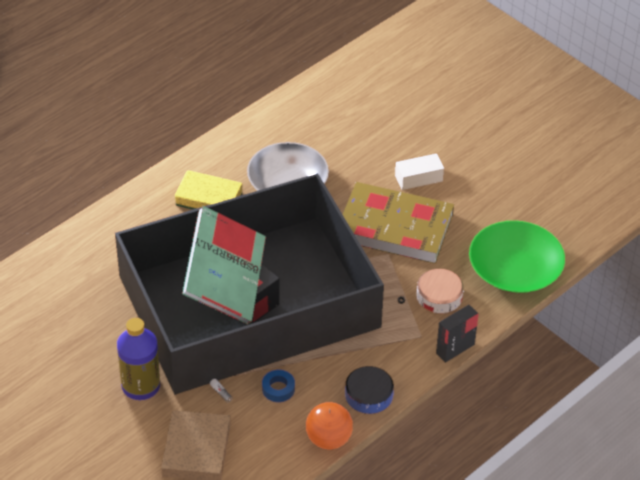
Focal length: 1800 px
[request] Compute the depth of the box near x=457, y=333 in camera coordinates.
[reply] The box near x=457, y=333 sits about 3.19 m away.
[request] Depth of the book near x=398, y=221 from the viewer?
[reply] 3.42 m from the camera.
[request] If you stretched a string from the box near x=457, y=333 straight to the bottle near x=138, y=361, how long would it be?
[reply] 0.56 m or so.
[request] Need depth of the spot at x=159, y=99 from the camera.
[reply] That's 4.92 m.
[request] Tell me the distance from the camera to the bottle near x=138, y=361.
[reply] Roughly 3.08 m from the viewpoint.
